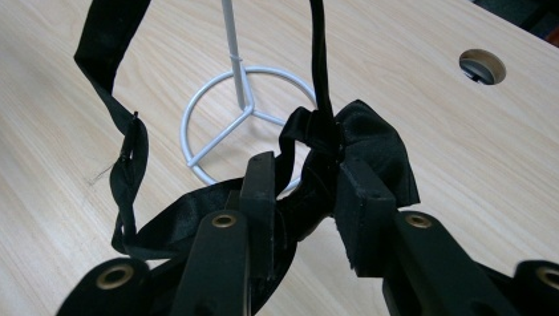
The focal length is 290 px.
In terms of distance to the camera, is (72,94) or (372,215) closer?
(372,215)

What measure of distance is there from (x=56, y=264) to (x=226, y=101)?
0.636 feet

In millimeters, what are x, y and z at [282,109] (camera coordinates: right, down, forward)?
(3, -47, 281)

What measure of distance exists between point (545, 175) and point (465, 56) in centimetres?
14.8

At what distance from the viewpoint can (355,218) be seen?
0.077 m

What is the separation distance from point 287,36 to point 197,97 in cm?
12.2

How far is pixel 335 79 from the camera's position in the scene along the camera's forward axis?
0.297 metres

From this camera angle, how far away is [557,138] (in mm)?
277

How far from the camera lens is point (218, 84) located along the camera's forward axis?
0.291 m

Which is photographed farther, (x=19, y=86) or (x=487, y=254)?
(x=19, y=86)

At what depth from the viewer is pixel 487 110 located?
0.943 ft

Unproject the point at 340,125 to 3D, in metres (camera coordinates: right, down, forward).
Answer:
(0.021, -0.011, 0.100)

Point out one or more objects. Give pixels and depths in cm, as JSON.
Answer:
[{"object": "bunched black strap", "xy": [316, 163], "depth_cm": 10.1}]

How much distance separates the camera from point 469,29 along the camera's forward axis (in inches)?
12.96

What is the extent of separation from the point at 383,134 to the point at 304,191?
0.111 feet

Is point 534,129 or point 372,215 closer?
point 372,215

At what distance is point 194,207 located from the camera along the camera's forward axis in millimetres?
105

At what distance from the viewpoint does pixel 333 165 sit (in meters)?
0.098
